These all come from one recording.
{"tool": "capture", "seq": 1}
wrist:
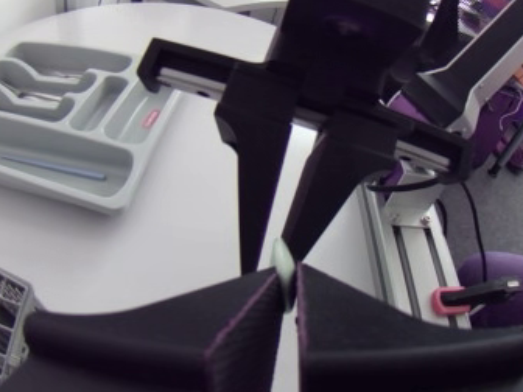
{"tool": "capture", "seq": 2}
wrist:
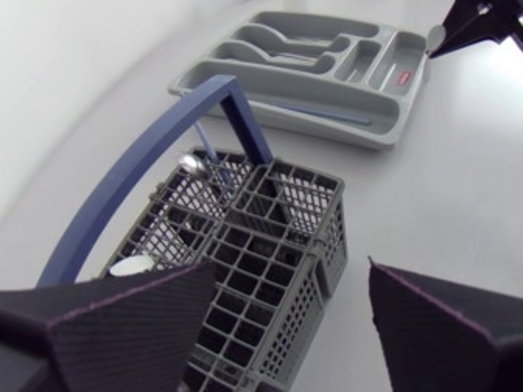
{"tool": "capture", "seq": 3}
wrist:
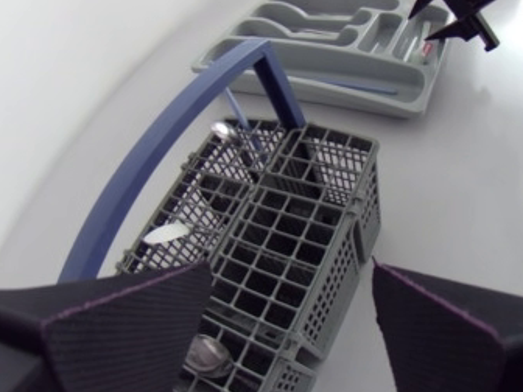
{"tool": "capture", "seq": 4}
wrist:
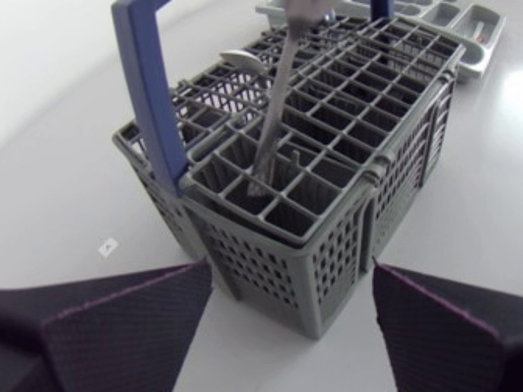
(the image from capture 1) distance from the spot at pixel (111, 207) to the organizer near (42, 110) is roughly 9 inches
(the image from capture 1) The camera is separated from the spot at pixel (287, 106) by 5 inches.
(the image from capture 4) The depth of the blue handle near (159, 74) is 5 inches.
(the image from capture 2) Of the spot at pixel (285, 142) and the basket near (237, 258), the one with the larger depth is the spot at pixel (285, 142).
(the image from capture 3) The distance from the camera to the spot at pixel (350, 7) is 23 inches.
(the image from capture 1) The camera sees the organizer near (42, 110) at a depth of 17 inches.
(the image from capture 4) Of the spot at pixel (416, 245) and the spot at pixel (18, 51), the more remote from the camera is the spot at pixel (18, 51).
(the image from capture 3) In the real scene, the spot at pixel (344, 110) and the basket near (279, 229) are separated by 10 inches, point to point.
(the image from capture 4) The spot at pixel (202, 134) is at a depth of 7 inches.
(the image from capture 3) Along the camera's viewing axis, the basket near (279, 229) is 9 inches out.
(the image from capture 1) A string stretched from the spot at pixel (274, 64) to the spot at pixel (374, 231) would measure 11 inches.
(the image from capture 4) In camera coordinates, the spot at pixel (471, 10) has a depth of 19 inches.
